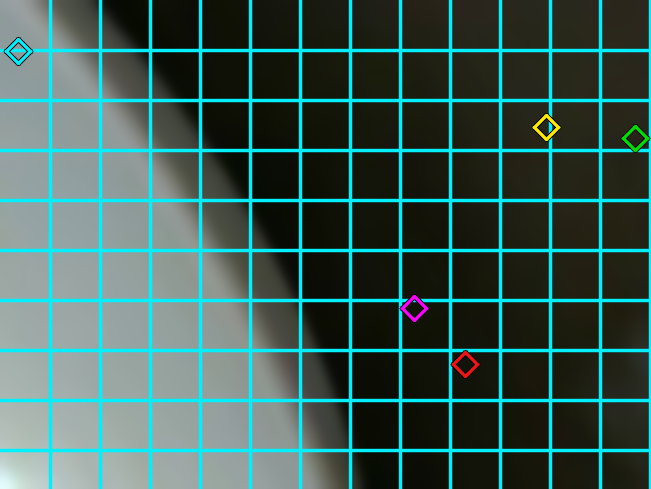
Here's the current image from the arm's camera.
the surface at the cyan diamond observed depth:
0.097 m
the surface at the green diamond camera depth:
0.071 m
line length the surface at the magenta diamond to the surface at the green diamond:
0.026 m
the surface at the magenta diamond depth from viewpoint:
0.086 m
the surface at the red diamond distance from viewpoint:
0.085 m
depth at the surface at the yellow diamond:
0.074 m
